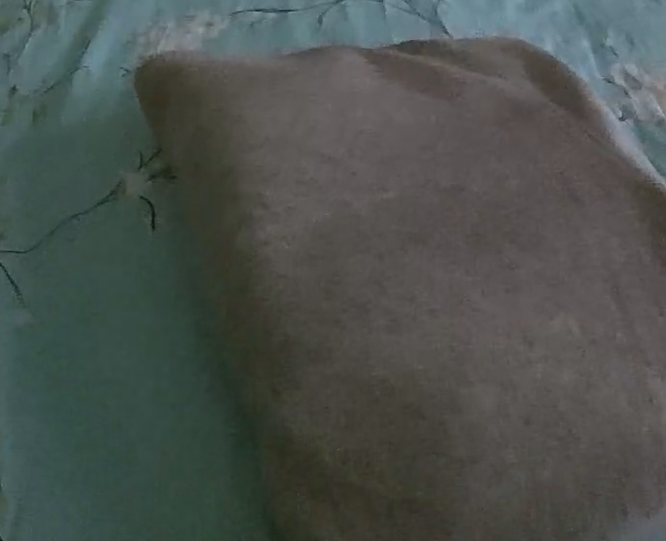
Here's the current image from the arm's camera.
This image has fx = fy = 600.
Prompt: distance from camera to the surface at (296, 151)? Report lengths in centimetres.
Response: 25.2

Prompt: Which of the surface at (556, 27) and the surface at (519, 142) is at the front, depth-wise?
Response: surface at (519, 142)

Prompt: Estimate how far from the lens the surface at (391, 392) is. Report lengths in centimetres.
Response: 18.6

Prompt: Depth check: is the surface at (527, 184) in front of the surface at (561, 474) from the camera's point of view? Reply YES or NO.
Response: NO

Prompt: At what distance from the camera does the surface at (612, 31) appear? Report lengths in centimetres.
Response: 44.4

